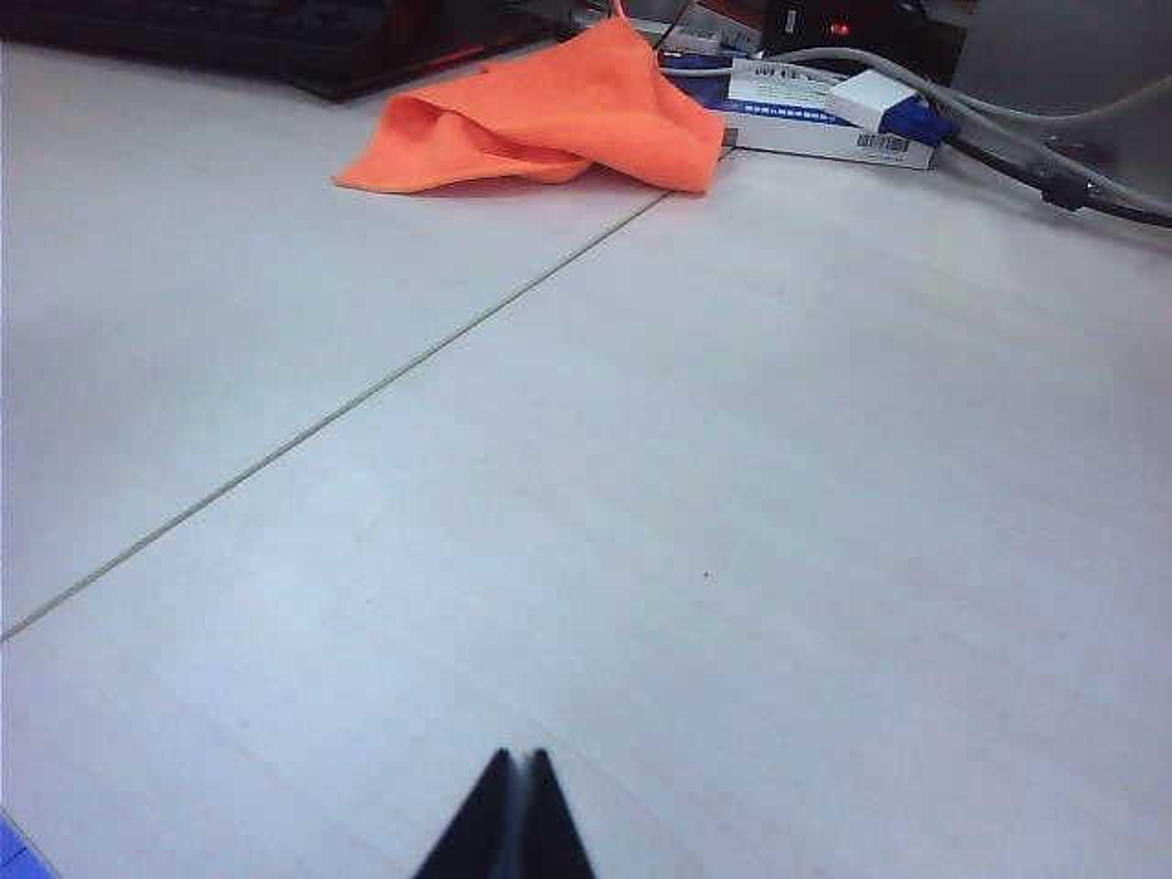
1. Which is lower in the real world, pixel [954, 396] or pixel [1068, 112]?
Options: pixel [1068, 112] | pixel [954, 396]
pixel [954, 396]
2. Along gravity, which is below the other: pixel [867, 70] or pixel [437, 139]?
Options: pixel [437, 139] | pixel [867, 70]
pixel [437, 139]
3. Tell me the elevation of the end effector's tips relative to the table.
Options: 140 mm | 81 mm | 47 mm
140 mm
